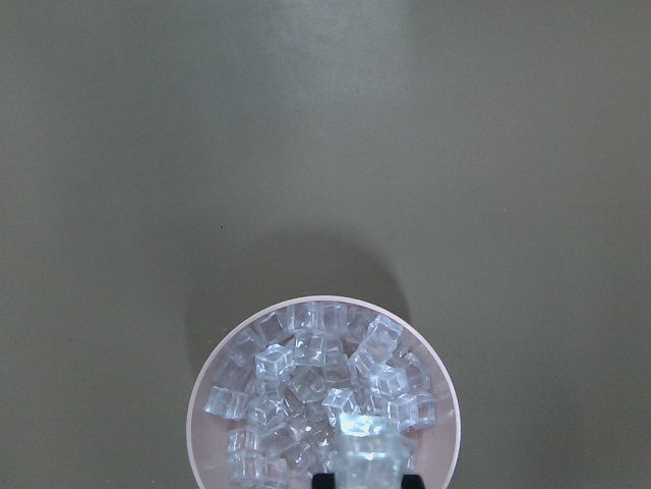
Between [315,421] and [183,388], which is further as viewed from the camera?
[183,388]

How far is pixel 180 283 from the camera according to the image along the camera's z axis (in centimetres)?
42.6

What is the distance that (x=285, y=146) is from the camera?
421 millimetres

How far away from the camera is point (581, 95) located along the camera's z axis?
0.423m

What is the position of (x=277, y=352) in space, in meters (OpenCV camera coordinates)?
(-0.038, 0.084, 0.359)

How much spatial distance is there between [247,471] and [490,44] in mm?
419

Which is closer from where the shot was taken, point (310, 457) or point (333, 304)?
point (333, 304)

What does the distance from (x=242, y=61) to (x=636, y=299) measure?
419mm

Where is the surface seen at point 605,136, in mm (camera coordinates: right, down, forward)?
(253, -97, 425)

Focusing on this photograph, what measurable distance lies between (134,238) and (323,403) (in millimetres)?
220

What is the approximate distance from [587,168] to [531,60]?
0.110 meters

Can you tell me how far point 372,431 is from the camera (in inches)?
6.49

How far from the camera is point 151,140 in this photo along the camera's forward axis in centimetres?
41.8

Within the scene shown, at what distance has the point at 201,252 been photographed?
16.71 inches

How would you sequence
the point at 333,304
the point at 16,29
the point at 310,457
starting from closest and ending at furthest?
the point at 333,304 < the point at 310,457 < the point at 16,29

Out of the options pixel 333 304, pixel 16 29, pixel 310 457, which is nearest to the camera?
pixel 333 304

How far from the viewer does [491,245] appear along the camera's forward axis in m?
0.429

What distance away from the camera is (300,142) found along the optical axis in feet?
1.380

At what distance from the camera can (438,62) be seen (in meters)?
0.419

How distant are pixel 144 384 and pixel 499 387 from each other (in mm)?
327

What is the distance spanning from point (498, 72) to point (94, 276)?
407 mm

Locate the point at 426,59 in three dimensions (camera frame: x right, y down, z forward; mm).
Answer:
(89, -163, 419)

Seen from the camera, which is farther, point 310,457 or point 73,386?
point 73,386
